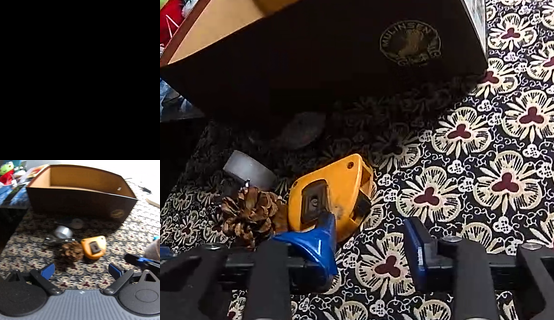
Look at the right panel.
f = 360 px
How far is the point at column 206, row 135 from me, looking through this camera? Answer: Depth: 17.4in.
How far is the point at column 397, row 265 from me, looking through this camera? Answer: Depth: 8.7in.
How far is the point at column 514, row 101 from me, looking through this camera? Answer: Depth: 9.1in.
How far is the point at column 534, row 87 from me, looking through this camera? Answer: Depth: 9.0in.
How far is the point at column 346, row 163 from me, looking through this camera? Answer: Depth: 9.9in.
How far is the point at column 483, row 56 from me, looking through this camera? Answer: Depth: 9.5in.
